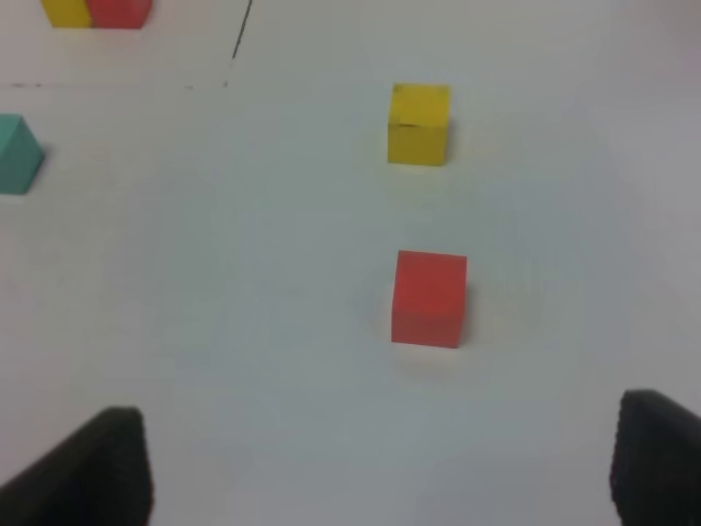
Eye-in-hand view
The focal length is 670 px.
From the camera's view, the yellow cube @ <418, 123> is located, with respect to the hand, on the right.
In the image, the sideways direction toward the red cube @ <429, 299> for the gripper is right.
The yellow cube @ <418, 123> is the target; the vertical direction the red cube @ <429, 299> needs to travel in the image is up.
